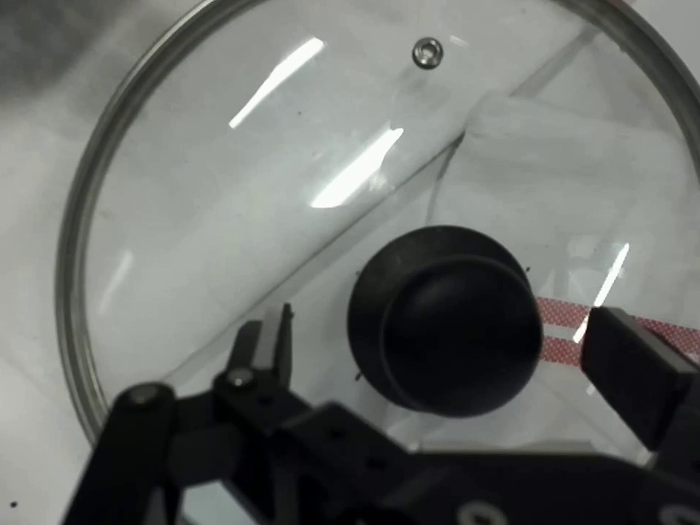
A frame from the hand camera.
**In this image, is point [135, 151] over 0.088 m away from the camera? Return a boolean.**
True

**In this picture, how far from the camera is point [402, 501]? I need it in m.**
It's 0.076 m away.

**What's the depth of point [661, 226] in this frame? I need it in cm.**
It's roughly 21.2 cm from the lens.

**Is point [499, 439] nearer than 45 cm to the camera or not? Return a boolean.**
True

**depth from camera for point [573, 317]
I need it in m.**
About 0.213 m.

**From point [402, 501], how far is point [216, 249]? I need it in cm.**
The distance is about 13.4 cm.

